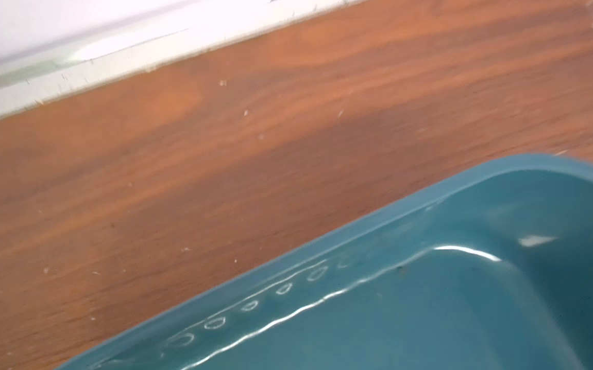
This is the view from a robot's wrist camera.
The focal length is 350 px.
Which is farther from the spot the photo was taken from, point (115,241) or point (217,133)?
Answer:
point (217,133)
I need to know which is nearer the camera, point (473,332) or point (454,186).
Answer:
point (454,186)
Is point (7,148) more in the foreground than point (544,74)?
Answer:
yes
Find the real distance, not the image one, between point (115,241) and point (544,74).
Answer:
26.2 centimeters
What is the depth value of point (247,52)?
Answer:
22.5 centimeters
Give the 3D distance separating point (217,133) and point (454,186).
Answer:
12.4 centimeters
